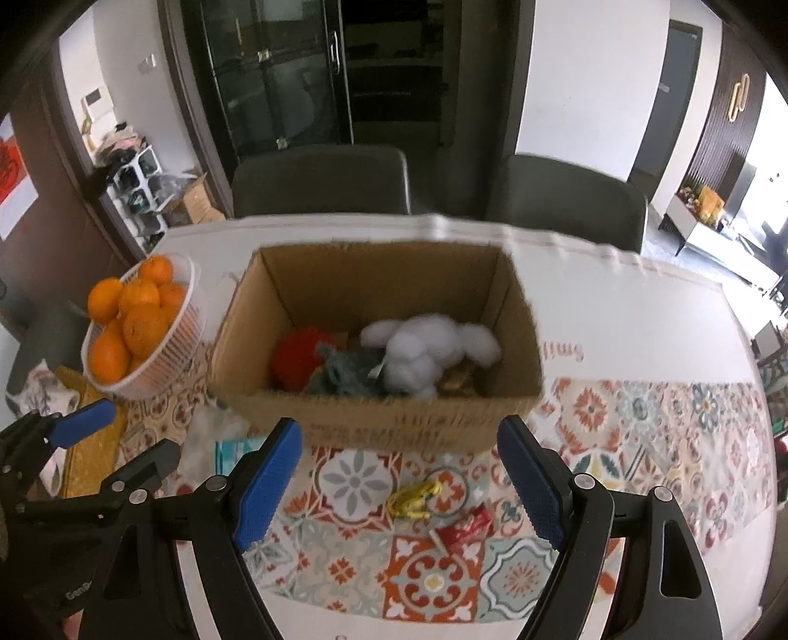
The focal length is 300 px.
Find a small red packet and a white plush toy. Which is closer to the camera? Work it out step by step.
Small red packet: pixel (474, 525), depth ≈ 24.2 cm
White plush toy: pixel (422, 345), depth ≈ 26.9 cm
Compare the depths: 24.2 < 26.9
Answer: small red packet
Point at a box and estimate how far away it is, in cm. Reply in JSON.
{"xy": [338, 287], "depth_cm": 29.8}
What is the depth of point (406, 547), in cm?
24.8
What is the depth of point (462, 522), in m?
0.248
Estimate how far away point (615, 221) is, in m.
0.483
